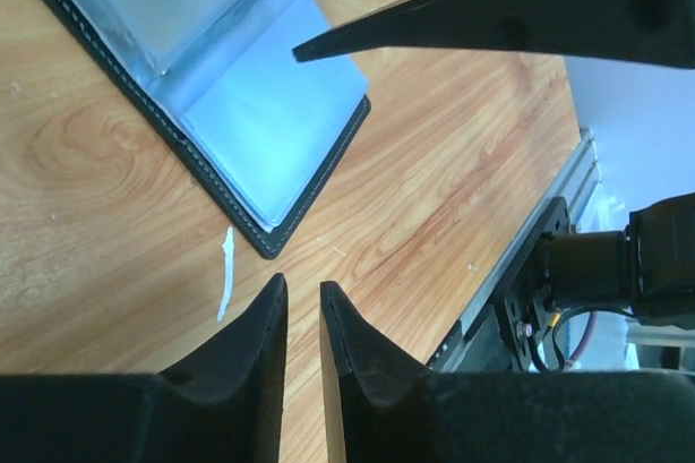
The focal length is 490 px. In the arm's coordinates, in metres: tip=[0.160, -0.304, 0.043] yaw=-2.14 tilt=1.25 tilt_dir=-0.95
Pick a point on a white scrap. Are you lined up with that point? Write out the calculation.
White scrap: at (230, 236)
Where the gripper would land if it went straight down: (226, 294)
Error right in the picture: about 0.000 m
Error up in the picture: about 0.021 m
Picture right, in the arm's axes = (cos(yaw), sin(yaw)) = (cos(-2.14), sin(-2.14)) = (-0.539, -0.842)
Picture up, in the arm's axes = (-sin(yaw), cos(yaw)) = (0.842, -0.539)
Move = error right * picture right + error up * picture up = 0.000 * (-0.539, -0.842) + 0.021 * (0.842, -0.539) = (0.018, -0.011) m
New position = tip + move = (0.160, -0.304) + (0.018, -0.011) = (0.178, -0.315) m
Length of the move = sqrt(0.018^2 + (-0.011)^2) = 0.021 m
Lined up (within 0.02 m)? 0.021 >= 0.02, so no
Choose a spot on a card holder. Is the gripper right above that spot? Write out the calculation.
Card holder: at (257, 116)
Where the gripper would land if it went straight down: (226, 294)
Error right in the picture: about 0.000 m
Error up in the picture: about 0.064 m
Picture right, in the arm's axes = (cos(yaw), sin(yaw)) = (cos(-2.14), sin(-2.14)) = (-0.539, -0.842)
Picture up, in the arm's axes = (-sin(yaw), cos(yaw)) = (0.842, -0.539)
Move = error right * picture right + error up * picture up = 0.000 * (-0.539, -0.842) + 0.064 * (0.842, -0.539) = (0.054, -0.034) m
New position = tip + move = (0.160, -0.304) + (0.054, -0.034) = (0.214, -0.338) m
Length of the move = sqrt(0.054^2 + (-0.034)^2) = 0.064 m
Lined up (within 0.02 m)? 0.064 >= 0.02, so no
